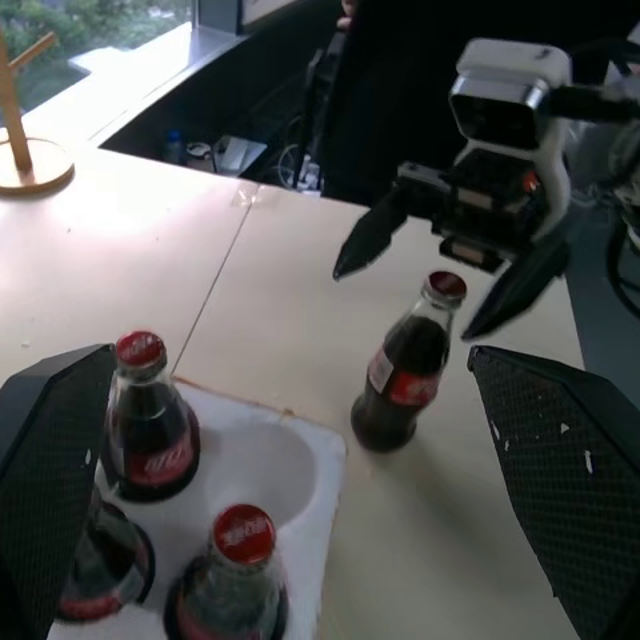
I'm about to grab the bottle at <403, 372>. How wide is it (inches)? 1.9
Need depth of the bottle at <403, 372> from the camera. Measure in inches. 14.9
